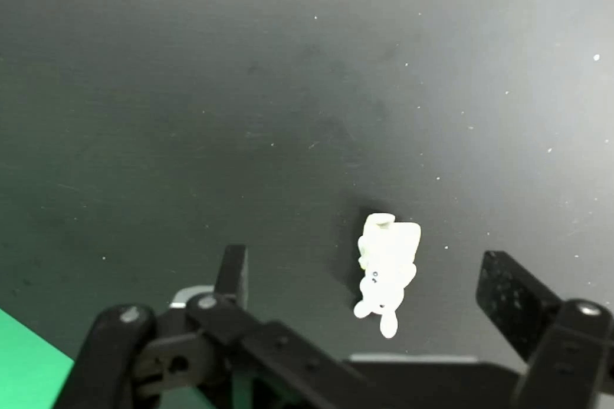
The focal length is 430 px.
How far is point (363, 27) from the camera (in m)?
0.277
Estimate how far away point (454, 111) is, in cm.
29.0
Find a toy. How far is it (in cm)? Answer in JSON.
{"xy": [388, 265], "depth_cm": 31.6}
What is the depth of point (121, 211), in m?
0.359
